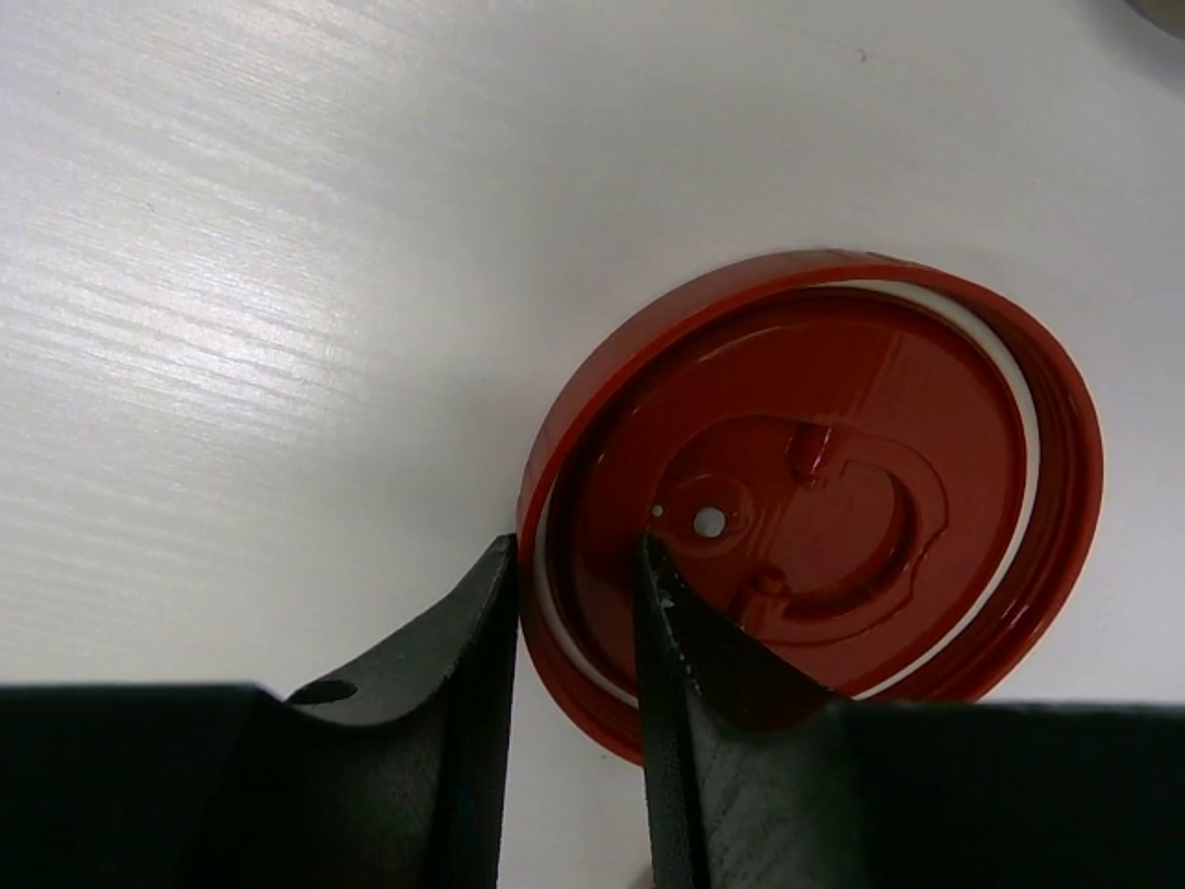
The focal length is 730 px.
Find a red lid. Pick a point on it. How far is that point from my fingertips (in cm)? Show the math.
Where the fingertips would meet: pixel (574, 549), depth ≈ 14.9 cm
Red lid: pixel (854, 443), depth ≈ 13.8 cm
Ahead = object depth - fingertip depth = 13.8 - 14.9 = -1.1 cm
Right of the fingertips ≈ 5.4 cm
Down from the fingertips ≈ -2.2 cm
Distance = √(ahead² + right² + down²) = √((-1.1)² + 5.4² + (-2.2)²) = 5.9 cm
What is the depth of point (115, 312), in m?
0.119
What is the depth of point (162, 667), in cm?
14.8
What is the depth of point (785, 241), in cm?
13.2
